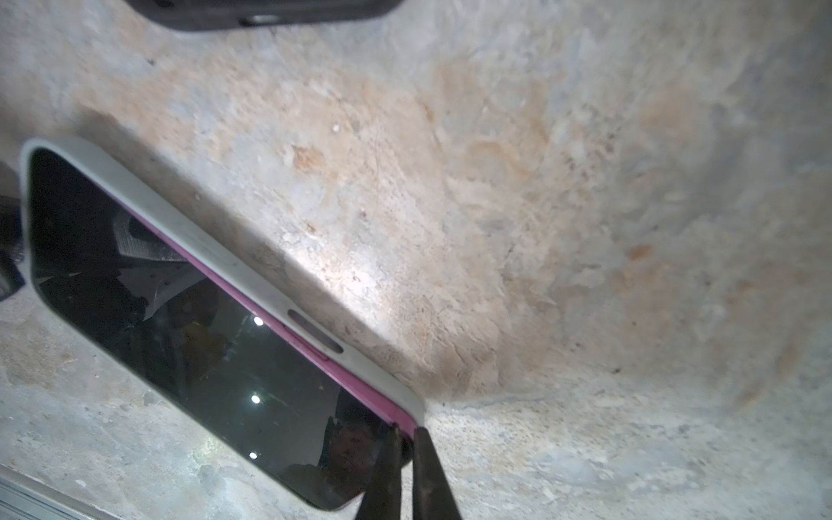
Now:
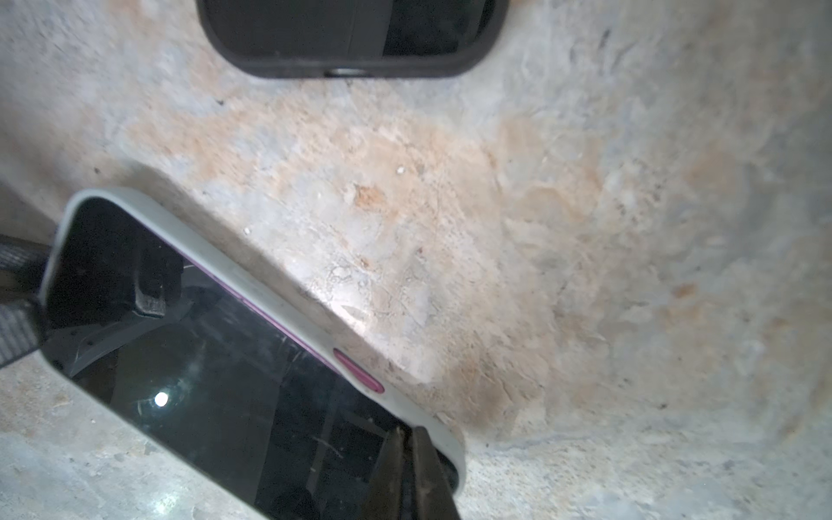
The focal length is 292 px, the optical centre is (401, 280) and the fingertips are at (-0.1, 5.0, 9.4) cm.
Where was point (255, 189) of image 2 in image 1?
[198, 154]
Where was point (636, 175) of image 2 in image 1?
[586, 123]
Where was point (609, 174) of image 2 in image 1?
[556, 123]
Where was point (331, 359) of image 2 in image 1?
[285, 319]
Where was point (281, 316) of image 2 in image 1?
[231, 275]
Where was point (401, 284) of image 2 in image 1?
[348, 248]
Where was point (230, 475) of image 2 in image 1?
[219, 423]
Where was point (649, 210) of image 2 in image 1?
[601, 164]
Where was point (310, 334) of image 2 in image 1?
[262, 295]
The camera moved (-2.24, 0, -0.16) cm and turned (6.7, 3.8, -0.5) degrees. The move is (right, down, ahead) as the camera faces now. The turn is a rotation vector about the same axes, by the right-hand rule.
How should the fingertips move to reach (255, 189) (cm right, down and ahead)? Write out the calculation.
In image 1: (198, 154)
Lens distortion: small
With the camera's turn undone = (198, 154) rotated by (-6.7, -3.8, 0.5) degrees = (179, 186)
Parallax in x = 179 − 255 = -76 px
Pixels from centre = 179 − 401 = -222 px
Depth = (focal length × move right − pixels from centre × move ahead) / parallax = (292 × (-2.24) − (-222) × (-0.16)) / (-76) = (-654.08 − 35.52) / (-76) = -689.6 / (-76) = 9.1 cm
Right of the camera = (x − centre x) × depth / focal length = (255 − 401) × 9.1 / 292 = -4.5 cm
Down from the camera = (y − centre y) × depth / focal length = (189 − 280) × 9.1 / 292 = -2.8 cm
From the fingertips = (right, down, depth) − fingertips = (-4.5, -2.8, 9.1) − (-0.1, 5.0, 9.4) = (-4.4, -7.8, -0.3) cm
If I closed now, would that point be between the fingertips? no
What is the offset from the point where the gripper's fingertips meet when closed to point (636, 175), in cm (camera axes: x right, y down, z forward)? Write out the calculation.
In image 1: (586, 123)
Lens distortion: small
With the camera's turn undone = (586, 123) rotated by (-6.7, -3.8, 0.5) degrees = (552, 171)
Parallax in x = 552 − 636 = -84 px
Pixels from centre = 552 − 401 = 151 px
Depth = (focal length × move right − pixels from centre × move ahead) / parallax = (292 × (-2.24) − 151 × (-0.16)) / (-84) = (-654.08 − (-24.16)) / (-84) = -629.92 / (-84) = 7.5 cm
Right of the camera ≈ 6.1 cm
Down from the camera ≈ -2.5 cm
From the fingertips = (right, down, depth) − fingertips = (6.1, -2.5, 7.5) − (-0.1, 5.0, 9.4) = (6.2, -7.5, -1.9) cm
If I closed now, would that point be between the fingertips? no
